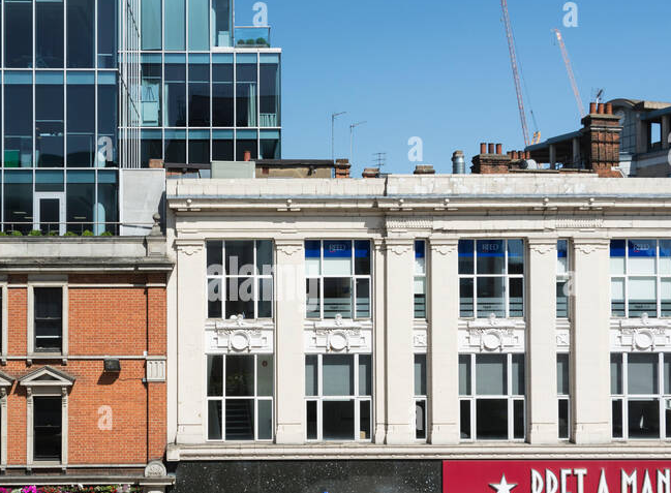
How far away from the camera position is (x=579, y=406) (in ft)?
110

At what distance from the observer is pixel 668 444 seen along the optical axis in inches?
1323

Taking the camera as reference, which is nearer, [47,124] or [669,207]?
[669,207]

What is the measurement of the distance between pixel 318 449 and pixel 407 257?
7.08 m

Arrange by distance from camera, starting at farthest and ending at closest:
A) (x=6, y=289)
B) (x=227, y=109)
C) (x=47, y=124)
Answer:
(x=227, y=109)
(x=47, y=124)
(x=6, y=289)

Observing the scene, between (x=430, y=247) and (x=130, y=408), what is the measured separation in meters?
11.4

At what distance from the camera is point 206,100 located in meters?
66.1

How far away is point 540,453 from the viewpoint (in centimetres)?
3300

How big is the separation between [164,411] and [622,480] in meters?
15.4

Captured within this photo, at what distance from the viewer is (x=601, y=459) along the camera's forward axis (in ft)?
109

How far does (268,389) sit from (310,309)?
10.0ft

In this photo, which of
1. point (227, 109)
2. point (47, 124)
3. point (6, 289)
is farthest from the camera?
point (227, 109)

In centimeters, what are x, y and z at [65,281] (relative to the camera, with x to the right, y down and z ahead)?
(-894, 115, 3235)

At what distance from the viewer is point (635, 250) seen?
34.8 m

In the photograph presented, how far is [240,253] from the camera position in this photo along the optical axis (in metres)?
33.6

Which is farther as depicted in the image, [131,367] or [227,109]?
[227,109]

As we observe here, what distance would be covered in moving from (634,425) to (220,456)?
1409 cm

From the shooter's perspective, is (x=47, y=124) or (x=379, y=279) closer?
(x=379, y=279)

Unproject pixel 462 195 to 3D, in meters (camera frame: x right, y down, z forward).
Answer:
(4.23, -1.66, 33.90)

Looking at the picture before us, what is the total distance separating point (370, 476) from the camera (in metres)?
32.7

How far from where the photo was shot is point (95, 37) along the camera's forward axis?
42507mm

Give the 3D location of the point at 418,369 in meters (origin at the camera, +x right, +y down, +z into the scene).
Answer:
(2.80, 4.20, 33.82)

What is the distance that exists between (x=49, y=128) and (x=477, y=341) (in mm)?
20446
